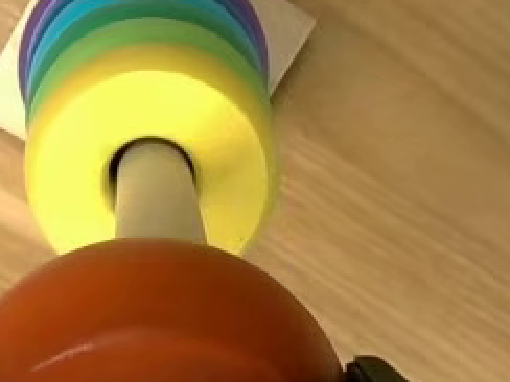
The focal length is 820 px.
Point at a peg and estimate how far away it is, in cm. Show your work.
Pixel: (155, 188)
Edges: (113, 192), (197, 192)
Span in pixels = 197 - 113 = 84 px
Actual span: about 1.4 cm
Distance = focal length * actual span / span in pixels = 820 * 1.4 / 84 = 13.7 cm
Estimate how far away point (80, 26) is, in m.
0.195
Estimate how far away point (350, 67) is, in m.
0.288
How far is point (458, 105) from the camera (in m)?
0.292
